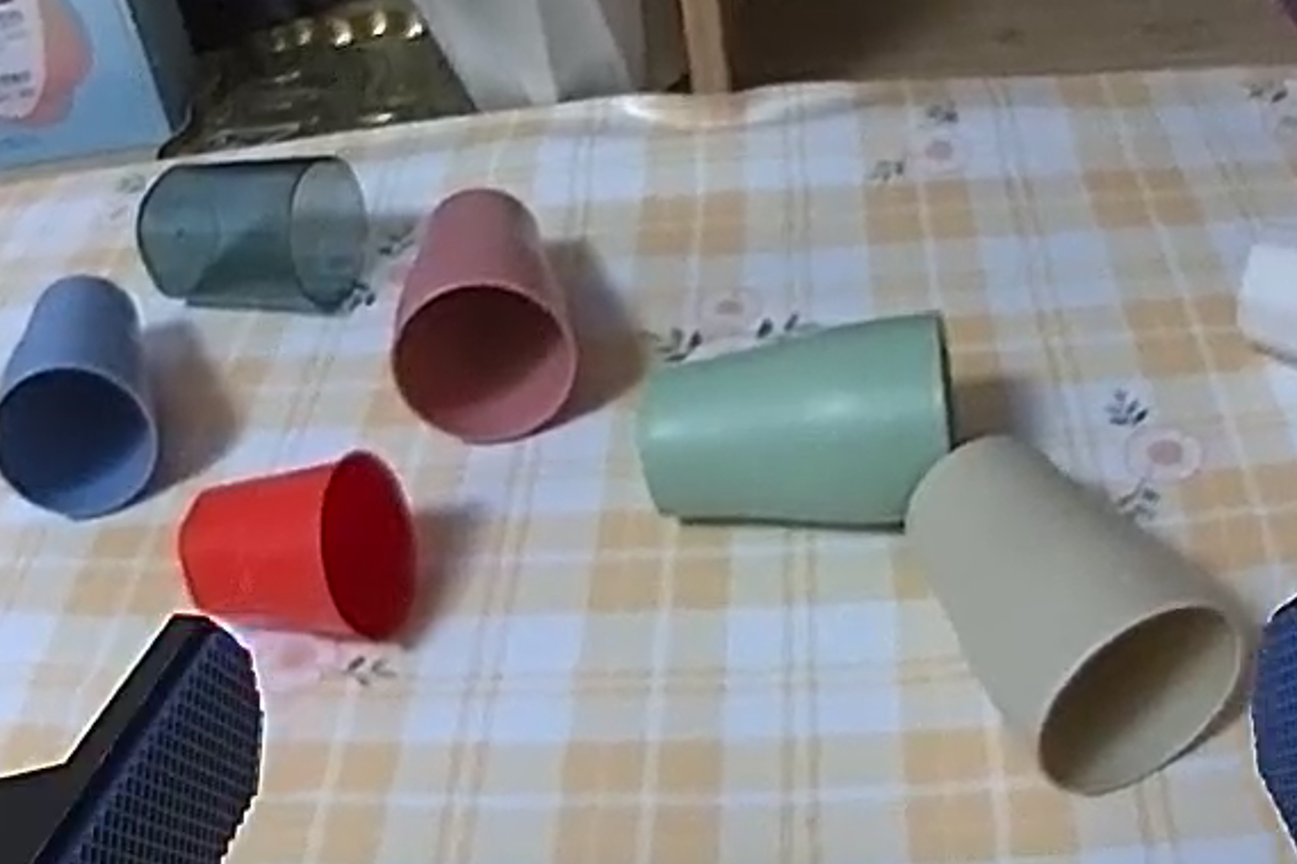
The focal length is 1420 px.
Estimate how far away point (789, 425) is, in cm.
46.6
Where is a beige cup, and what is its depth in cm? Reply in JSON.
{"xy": [1074, 612], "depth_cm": 37.2}
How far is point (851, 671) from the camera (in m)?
0.445
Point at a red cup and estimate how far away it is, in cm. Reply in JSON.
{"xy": [304, 548], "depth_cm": 43.8}
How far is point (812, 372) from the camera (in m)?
0.471
